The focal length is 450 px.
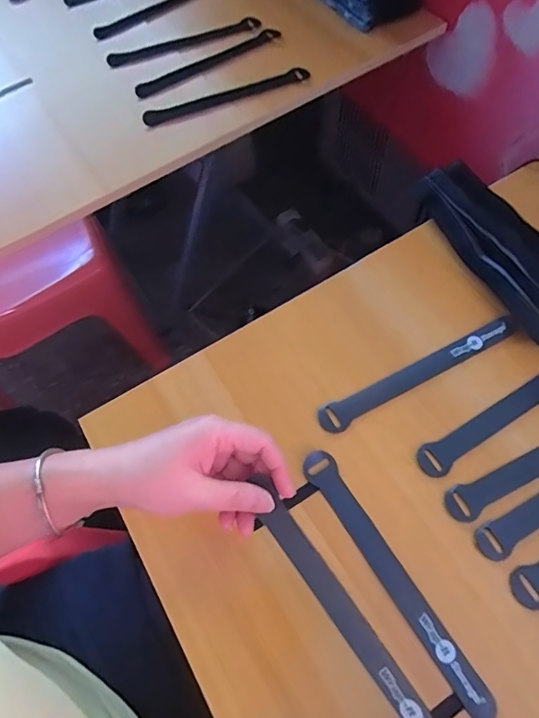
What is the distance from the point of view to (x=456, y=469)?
35.7cm

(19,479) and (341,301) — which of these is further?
(341,301)

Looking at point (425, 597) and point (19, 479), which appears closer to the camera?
point (19, 479)

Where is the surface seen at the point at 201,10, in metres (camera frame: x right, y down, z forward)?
(-0.099, -0.504, 0.653)

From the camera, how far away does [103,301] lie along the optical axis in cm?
74.1

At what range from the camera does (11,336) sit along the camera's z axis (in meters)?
0.692

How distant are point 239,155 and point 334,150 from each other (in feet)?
0.788

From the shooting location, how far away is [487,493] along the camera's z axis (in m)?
0.348

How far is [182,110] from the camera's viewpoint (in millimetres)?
530

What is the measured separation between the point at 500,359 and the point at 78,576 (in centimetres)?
42.4

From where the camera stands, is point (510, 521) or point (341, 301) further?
point (341, 301)

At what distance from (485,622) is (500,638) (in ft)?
0.041

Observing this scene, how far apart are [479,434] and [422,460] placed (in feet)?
0.180

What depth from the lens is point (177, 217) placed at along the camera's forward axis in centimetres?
111.2

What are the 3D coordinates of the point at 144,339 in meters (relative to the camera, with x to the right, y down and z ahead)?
(-0.234, -0.036, 0.846)

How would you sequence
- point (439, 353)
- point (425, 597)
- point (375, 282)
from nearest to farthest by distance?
1. point (425, 597)
2. point (439, 353)
3. point (375, 282)

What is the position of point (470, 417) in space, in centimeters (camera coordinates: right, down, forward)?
(16.8, 4.9, 37.8)

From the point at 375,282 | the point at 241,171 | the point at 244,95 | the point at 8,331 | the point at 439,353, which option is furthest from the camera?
the point at 241,171

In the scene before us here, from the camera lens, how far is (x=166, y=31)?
63.5cm

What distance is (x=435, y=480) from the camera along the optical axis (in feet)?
1.163

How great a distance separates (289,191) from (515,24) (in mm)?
595

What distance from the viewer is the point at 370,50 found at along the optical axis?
1.902 ft

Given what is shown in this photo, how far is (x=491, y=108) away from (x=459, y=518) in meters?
0.583
